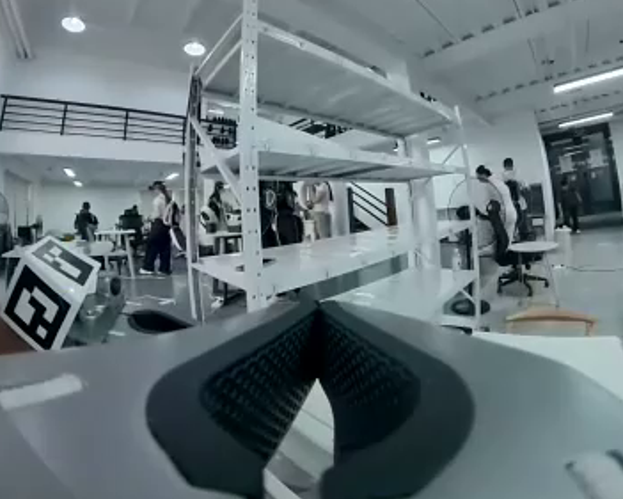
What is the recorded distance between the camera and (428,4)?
1.546 metres

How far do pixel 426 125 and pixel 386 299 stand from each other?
4.684ft

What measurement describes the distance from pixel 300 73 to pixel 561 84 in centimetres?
375.0

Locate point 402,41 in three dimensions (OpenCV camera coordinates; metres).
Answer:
(0.971, -2.154, 2.161)

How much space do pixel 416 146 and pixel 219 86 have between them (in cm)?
192.2

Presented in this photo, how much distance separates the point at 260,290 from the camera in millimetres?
772

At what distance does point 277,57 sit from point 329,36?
4.423 ft

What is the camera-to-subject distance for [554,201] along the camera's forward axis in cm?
430.5

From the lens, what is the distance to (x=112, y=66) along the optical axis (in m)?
4.418

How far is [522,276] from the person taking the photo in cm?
276.5

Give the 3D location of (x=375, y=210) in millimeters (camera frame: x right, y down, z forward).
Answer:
(1406, -826, 5756)

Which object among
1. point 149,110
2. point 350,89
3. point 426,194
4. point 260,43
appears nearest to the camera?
point 260,43

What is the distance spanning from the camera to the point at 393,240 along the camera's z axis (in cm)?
142.3

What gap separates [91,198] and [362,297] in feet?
22.156

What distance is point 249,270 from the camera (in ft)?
2.491

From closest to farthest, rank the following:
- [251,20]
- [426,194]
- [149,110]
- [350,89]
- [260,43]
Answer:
[251,20] < [260,43] < [350,89] < [426,194] < [149,110]

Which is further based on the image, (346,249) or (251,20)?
(346,249)

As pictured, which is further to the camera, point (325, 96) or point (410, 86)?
point (410, 86)

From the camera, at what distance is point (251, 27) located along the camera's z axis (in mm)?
666

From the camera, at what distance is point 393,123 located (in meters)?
1.857

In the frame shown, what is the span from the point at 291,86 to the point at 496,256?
3.160 metres

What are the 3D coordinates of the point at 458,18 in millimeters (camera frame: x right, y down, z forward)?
(1438, -2123, 1701)
